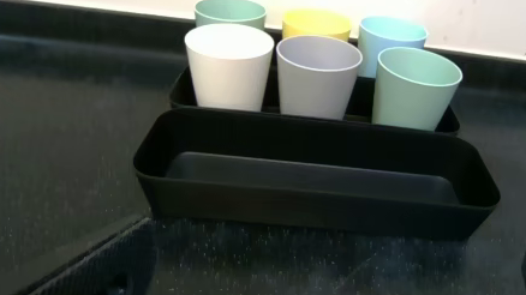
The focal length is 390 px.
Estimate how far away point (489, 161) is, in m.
0.39
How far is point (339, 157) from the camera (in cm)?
34.2
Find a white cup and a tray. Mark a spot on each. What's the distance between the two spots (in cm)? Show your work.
White cup: at (229, 60), depth ≈ 31.4 cm
Tray: at (233, 166), depth ≈ 33.7 cm
Gap in the image plane ≈ 8.8 cm
Depth gap = 33.7 − 31.4 = 2.3 cm
Straight-line distance = √(gap in the image plane² + depth gap²) = √(8.8² + 2.3²) = 9.1 cm
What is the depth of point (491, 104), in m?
0.49
